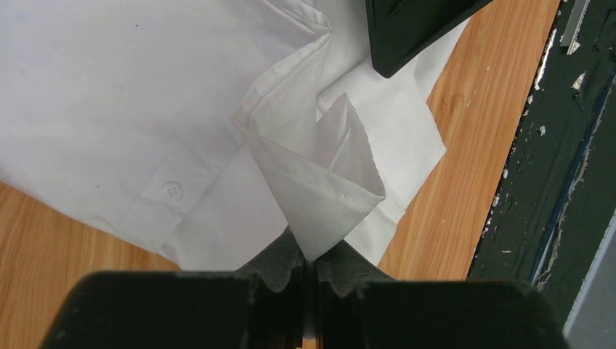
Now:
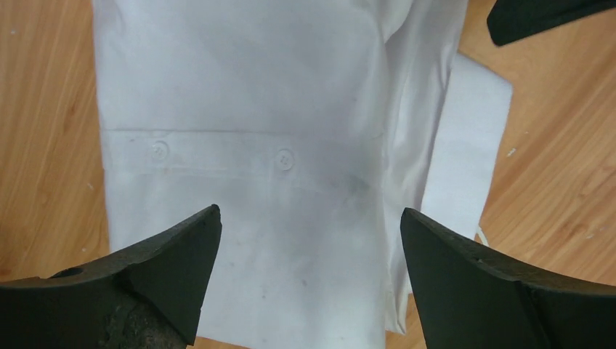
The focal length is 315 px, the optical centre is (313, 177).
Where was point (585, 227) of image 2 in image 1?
[460, 95]
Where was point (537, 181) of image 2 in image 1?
hidden
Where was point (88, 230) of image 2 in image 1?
out of view
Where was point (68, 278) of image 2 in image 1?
on the gripper
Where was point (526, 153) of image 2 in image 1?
hidden
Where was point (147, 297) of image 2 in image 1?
on the gripper
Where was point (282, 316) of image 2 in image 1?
hidden
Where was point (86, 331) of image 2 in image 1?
on the gripper
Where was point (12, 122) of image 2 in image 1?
out of view
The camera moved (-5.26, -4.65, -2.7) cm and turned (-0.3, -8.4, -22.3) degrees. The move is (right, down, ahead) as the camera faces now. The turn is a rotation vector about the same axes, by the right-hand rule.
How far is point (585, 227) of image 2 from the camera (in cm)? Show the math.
Same point in image 1: (460, 95)
Lens distortion: small
With the camera's turn undone = (460, 95) rotated by (0.3, 8.4, 22.3) degrees = (543, 163)
Shift in y = 163 - 227 = -64 px
Pixels from centre = 163 - 177 = -14 px
Depth = (focal length × move down - pixels from centre × move ahead) / shift = (315 × (-4.65) - (-14) × (-2.7)) / (-64) = (-1464.75 - 37.8) / (-64) = -1502.55 / (-64) = 23.5 cm
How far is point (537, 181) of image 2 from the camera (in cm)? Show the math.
Same point in image 1: hidden, so can't triangulate
Depth by eye ≈ 22.7 cm
